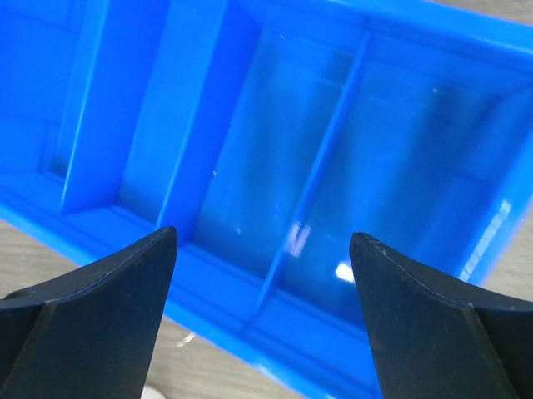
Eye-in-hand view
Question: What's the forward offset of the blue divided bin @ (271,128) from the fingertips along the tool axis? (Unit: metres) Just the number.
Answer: 0.114

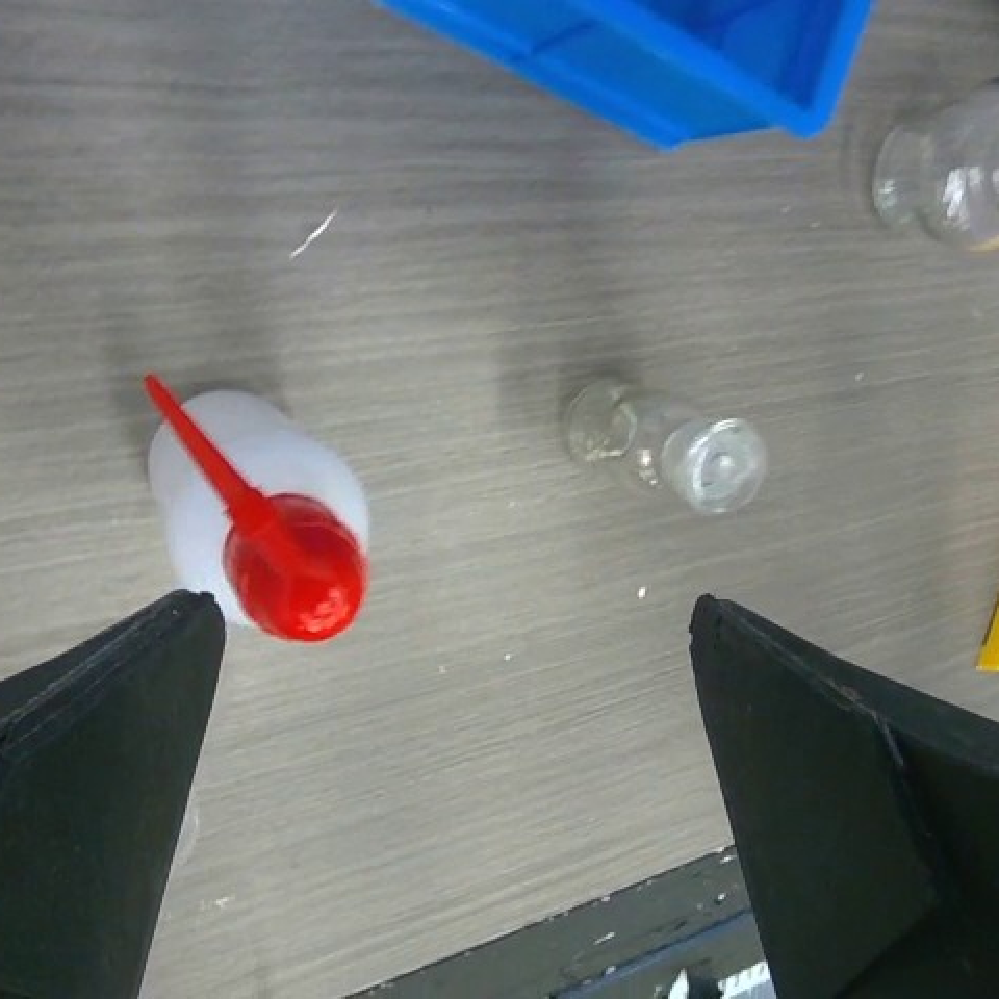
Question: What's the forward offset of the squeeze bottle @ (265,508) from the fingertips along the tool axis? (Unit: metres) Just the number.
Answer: 0.038

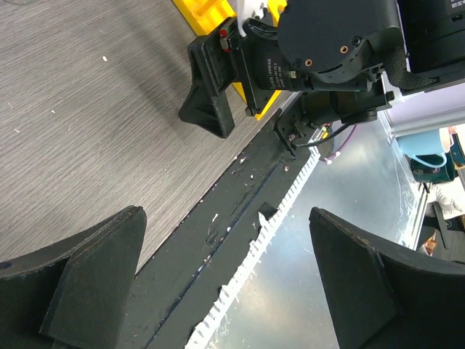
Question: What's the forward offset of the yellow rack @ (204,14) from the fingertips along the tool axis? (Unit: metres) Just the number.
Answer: 0.319

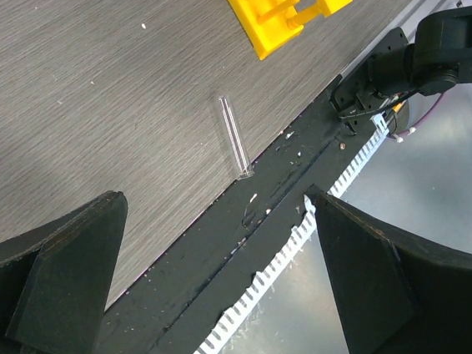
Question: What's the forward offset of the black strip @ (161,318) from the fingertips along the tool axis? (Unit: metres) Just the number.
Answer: 0.005

